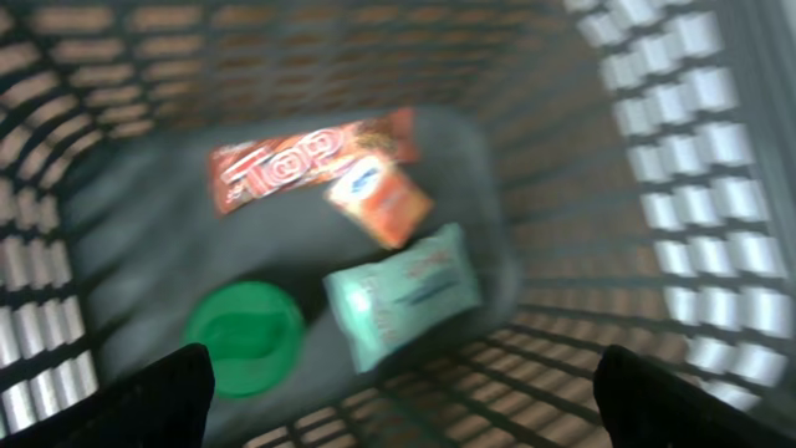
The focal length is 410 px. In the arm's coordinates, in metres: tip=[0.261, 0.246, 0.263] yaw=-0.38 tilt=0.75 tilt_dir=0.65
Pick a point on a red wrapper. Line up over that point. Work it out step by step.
Red wrapper: at (305, 162)
Spot straight below the gripper: (276, 318)
Error right in the image ~ 0.022 m
Error up in the image ~ 0.118 m
Image right, in the arm's axes = (cos(yaw), sin(yaw)) = (cos(-0.38), sin(-0.38)) = (0.929, -0.371)
Image up, in the arm's axes = (-sin(yaw), cos(yaw)) = (0.371, 0.929)
Move = error right * image right + error up * image up = 0.022 * (0.929, -0.371) + 0.118 * (0.371, 0.929) = (0.064, 0.101) m
Target = tip + move = (0.261, 0.246) + (0.064, 0.101) = (0.325, 0.347) m
Length of the move = sqrt(0.064**2 + 0.101**2) = 0.120 m
Lined up already (within 0.02 m)? 0.120 >= 0.02, so no
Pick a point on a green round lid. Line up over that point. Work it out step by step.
Green round lid: at (243, 336)
Spot straight below the gripper: (276, 318)
Error right in the image ~ -0.019 m
Error up in the image ~ -0.011 m
Image right, in the arm's axes = (cos(yaw), sin(yaw)) = (cos(-0.38), sin(-0.38)) = (0.929, -0.371)
Image up, in the arm's axes = (-sin(yaw), cos(yaw)) = (0.371, 0.929)
Move = error right * image right + error up * image up = -0.019 * (0.929, -0.371) + (-0.011) * (0.371, 0.929) = (-0.022, -0.003) m
Target = tip + move = (0.261, 0.246) + (-0.022, -0.003) = (0.239, 0.243) m
Length of the move = sqrt((-0.022)**2 + (-0.003)**2) = 0.022 m
Lined up already (within 0.02 m)? 0.022 >= 0.02, so no
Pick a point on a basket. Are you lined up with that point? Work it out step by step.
Basket: at (697, 162)
Spot straight below the gripper: (276, 318)
Error right in the image ~ 0.236 m
Error up in the image ~ 0.101 m
Image right, in the arm's axes = (cos(yaw), sin(yaw)) = (cos(-0.38), sin(-0.38)) = (0.929, -0.371)
Image up, in the arm's axes = (-sin(yaw), cos(yaw)) = (0.371, 0.929)
Move = error right * image right + error up * image up = 0.236 * (0.929, -0.371) + 0.101 * (0.371, 0.929) = (0.257, 0.006) m
Target = tip + move = (0.261, 0.246) + (0.257, 0.006) = (0.518, 0.252) m
Length of the move = sqrt(0.257**2 + 0.006**2) = 0.257 m
Lined up (within 0.02 m)? 0.257 >= 0.02, so no
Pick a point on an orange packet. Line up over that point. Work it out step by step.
Orange packet: at (378, 198)
Spot straight below the gripper: (276, 318)
Error right in the image ~ 0.080 m
Error up in the image ~ 0.092 m
Image right, in the arm's axes = (cos(yaw), sin(yaw)) = (cos(-0.38), sin(-0.38)) = (0.929, -0.371)
Image up, in the arm's axes = (-sin(yaw), cos(yaw)) = (0.371, 0.929)
Move = error right * image right + error up * image up = 0.080 * (0.929, -0.371) + 0.092 * (0.371, 0.929) = (0.108, 0.056) m
Target = tip + move = (0.261, 0.246) + (0.108, 0.056) = (0.369, 0.302) m
Length of the move = sqrt(0.108**2 + 0.056**2) = 0.122 m
Lined up already (within 0.02 m)? 0.122 >= 0.02, so no
